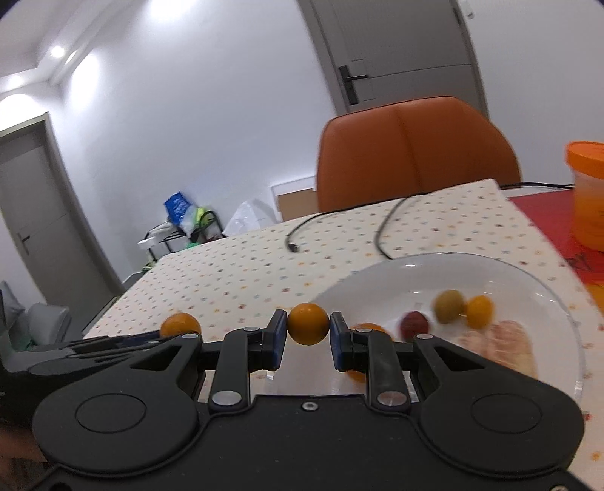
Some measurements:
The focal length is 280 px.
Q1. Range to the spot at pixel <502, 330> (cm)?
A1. Somewhere near 15.3 cm.

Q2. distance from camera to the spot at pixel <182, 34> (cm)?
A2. 133.0 cm, roughly.

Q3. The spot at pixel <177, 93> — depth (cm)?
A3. The spot at pixel <177, 93> sits about 156.3 cm away.

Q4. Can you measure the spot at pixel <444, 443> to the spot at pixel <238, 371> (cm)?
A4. Looks like 5.4 cm.

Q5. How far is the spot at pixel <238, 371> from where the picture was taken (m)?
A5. The camera is 0.069 m from the spot at pixel <238, 371>.

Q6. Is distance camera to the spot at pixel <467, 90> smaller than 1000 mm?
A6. No.

